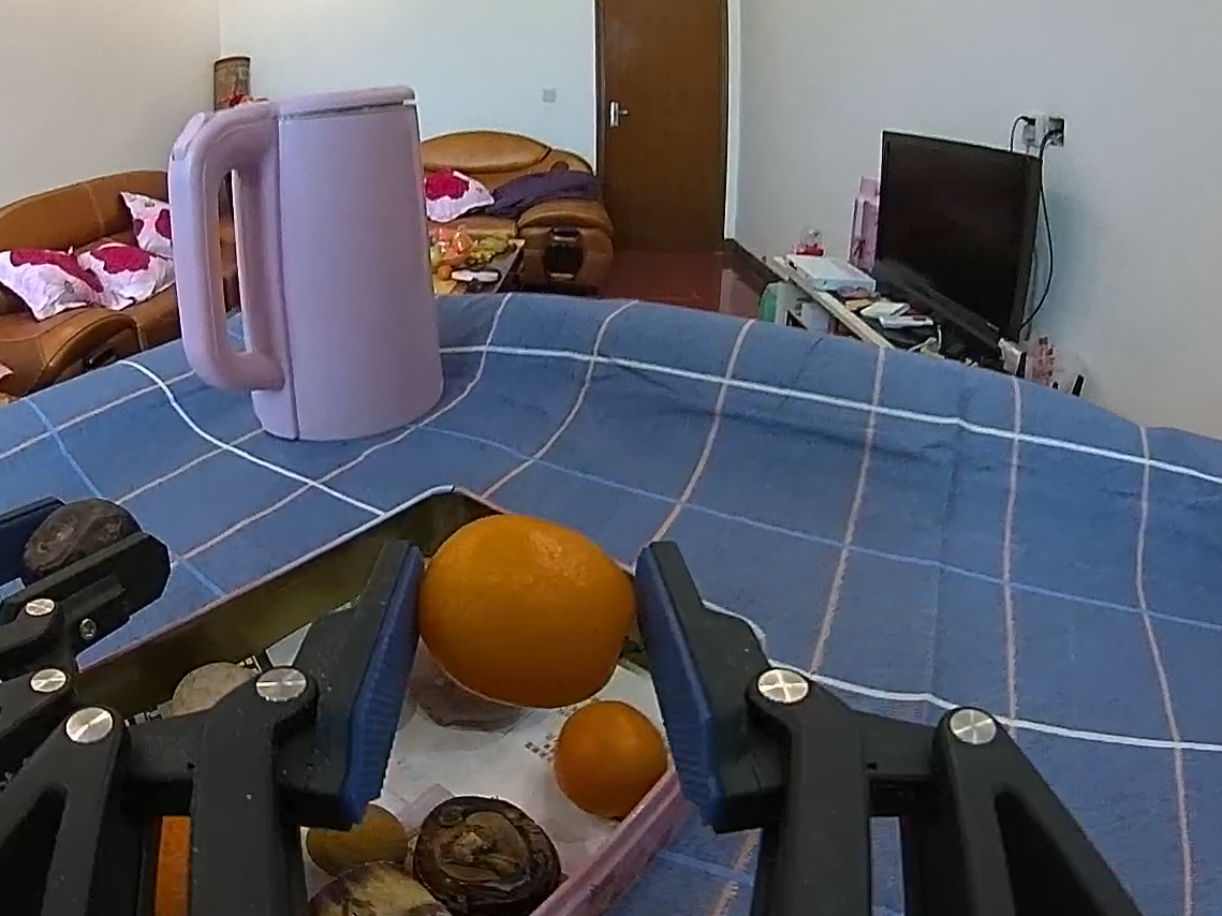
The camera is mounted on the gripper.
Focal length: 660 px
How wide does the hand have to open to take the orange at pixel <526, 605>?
36 mm
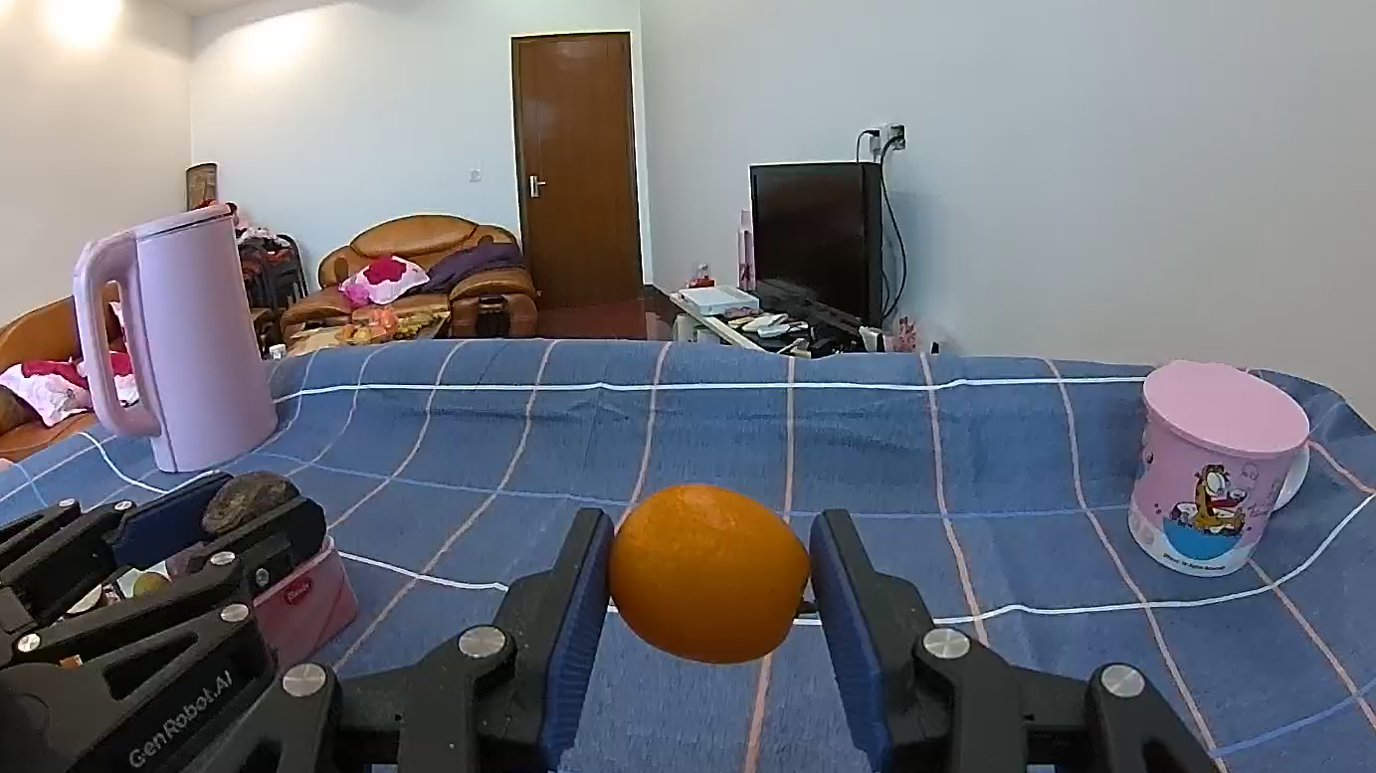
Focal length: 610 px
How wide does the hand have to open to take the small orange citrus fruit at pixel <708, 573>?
36 mm
